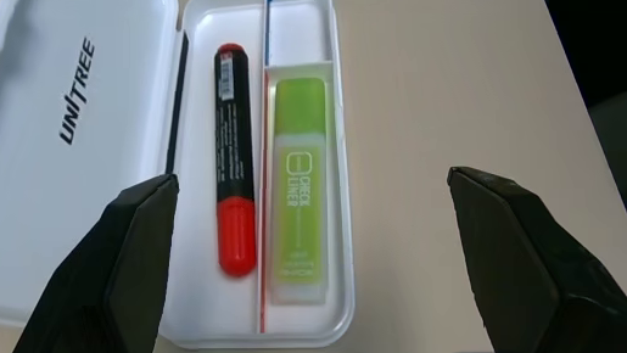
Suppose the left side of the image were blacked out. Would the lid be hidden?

yes

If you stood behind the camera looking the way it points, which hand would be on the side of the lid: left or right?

left

